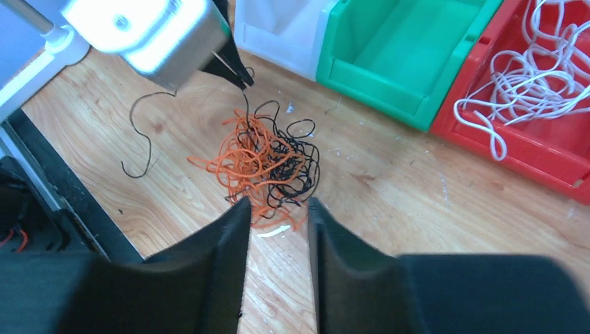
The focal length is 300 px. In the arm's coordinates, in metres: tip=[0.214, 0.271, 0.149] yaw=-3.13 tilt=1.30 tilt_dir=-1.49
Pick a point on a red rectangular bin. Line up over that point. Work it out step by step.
Red rectangular bin: at (547, 144)
Spot straight below the gripper: (324, 247)
Gap right in the image ≈ 0.173 m
Gap up in the image ≈ 0.057 m
Image right, in the arm's axes = (cos(yaw), sin(yaw)) = (cos(-3.13), sin(-3.13)) = (-1.000, -0.012)
Image up, in the arm's axes = (-sin(yaw), cos(yaw)) = (0.012, -1.000)
Move = gap right * image right + gap up * image up = 0.173 * (-1.000, -0.012) + 0.057 * (0.012, -1.000) = (-0.172, -0.059) m
Target = tip + move = (0.214, 0.271) + (-0.172, -0.059) = (0.042, 0.212) m
Distance to move = sqrt((-0.172)^2 + (-0.059)^2) = 0.182 m
Lined up already (within 0.02 m)? 0.182 >= 0.02, so no
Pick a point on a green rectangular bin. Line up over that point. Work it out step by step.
Green rectangular bin: at (398, 42)
Spot straight below the gripper: (324, 247)
Gap right in the image ≈ 0.095 m
Gap up in the image ≈ 0.216 m
Image right, in the arm's axes = (cos(yaw), sin(yaw)) = (cos(-3.13), sin(-3.13)) = (-1.000, -0.012)
Image up, in the arm's axes = (-sin(yaw), cos(yaw)) = (0.012, -1.000)
Move = gap right * image right + gap up * image up = 0.095 * (-1.000, -0.012) + 0.216 * (0.012, -1.000) = (-0.092, -0.217) m
Target = tip + move = (0.214, 0.271) + (-0.092, -0.217) = (0.122, 0.054) m
Distance to move = sqrt((-0.092)^2 + (-0.217)^2) = 0.236 m
Lined up already (within 0.02 m)? 0.236 >= 0.02, so no
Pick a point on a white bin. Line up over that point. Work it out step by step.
White bin: at (293, 22)
Spot straight below the gripper: (324, 247)
Gap right in the image ≈ -0.025 m
Gap up in the image ≈ 0.279 m
Image right, in the arm's axes = (cos(yaw), sin(yaw)) = (cos(-3.13), sin(-3.13)) = (-1.000, -0.012)
Image up, in the arm's axes = (-sin(yaw), cos(yaw)) = (0.012, -1.000)
Move = gap right * image right + gap up * image up = -0.025 * (-1.000, -0.012) + 0.279 * (0.012, -1.000) = (0.028, -0.279) m
Target = tip + move = (0.214, 0.271) + (0.028, -0.279) = (0.242, -0.008) m
Distance to move = sqrt(0.028^2 + (-0.279)^2) = 0.280 m
Lined up already (within 0.02 m)? 0.280 >= 0.02, so no
